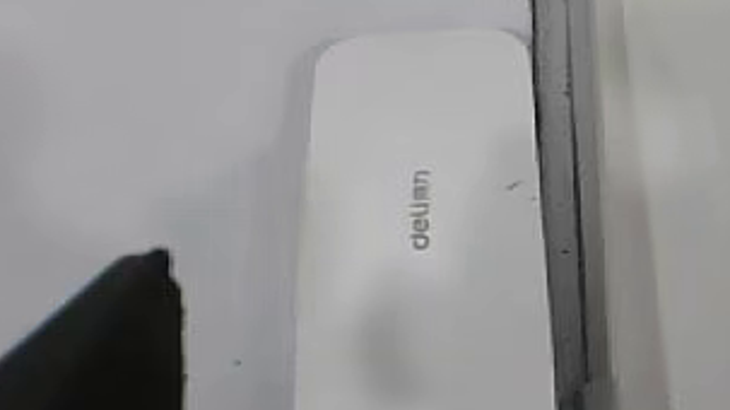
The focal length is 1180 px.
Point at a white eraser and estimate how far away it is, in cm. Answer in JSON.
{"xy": [420, 266], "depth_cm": 27.9}
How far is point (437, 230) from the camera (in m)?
0.284
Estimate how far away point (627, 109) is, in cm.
34.9
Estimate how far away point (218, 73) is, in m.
0.359
